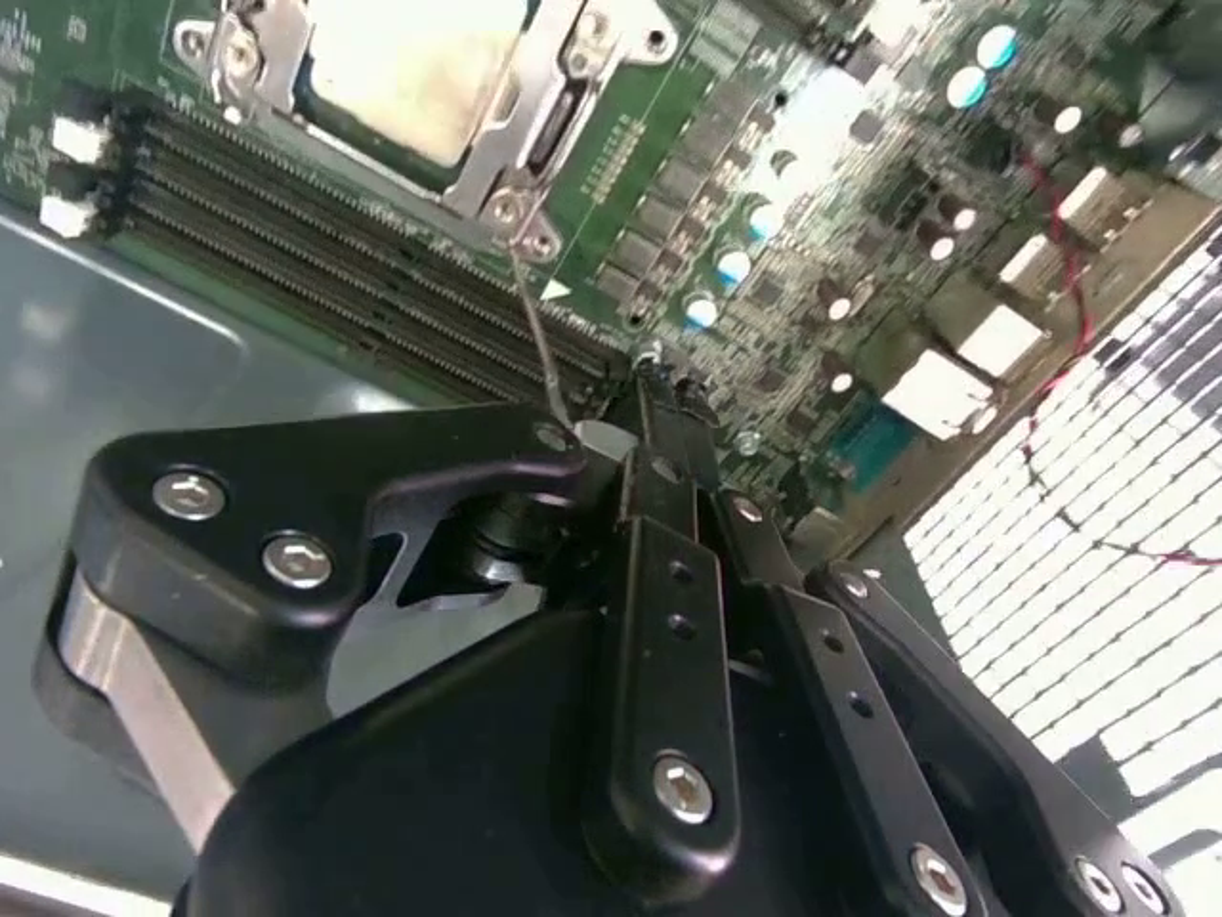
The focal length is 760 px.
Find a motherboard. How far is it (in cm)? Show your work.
Position in the image: (833, 209)
Opposite edges: (163, 275), (1159, 275)
Span in the image = 1159 − 163 = 996 px
Real span ≈ 24.6 cm
Depth = focal length × real span ÷ span in the image = 760 × 24.6 ÷ 996 = 18.8 cm
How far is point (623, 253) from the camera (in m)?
0.194
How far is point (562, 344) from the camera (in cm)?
21.4
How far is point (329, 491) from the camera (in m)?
0.079
